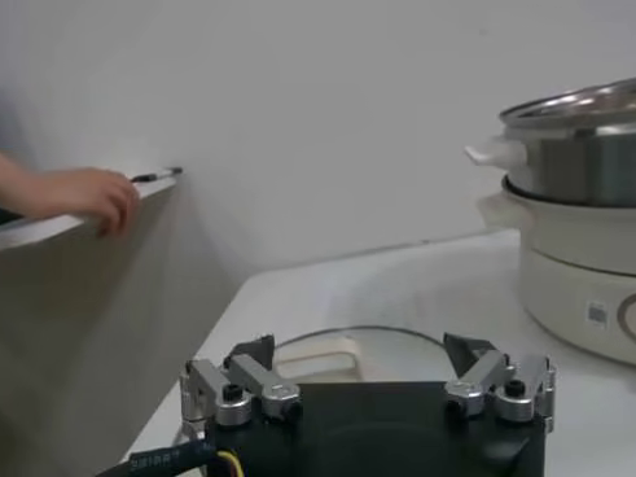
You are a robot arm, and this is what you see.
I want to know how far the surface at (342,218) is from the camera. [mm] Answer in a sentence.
The surface at (342,218) sits about 758 mm away.
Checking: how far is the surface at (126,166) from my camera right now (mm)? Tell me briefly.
773 mm.
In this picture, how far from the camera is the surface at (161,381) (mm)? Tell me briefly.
About 912 mm.
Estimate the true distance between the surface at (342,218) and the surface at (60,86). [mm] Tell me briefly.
Just about 532 mm.
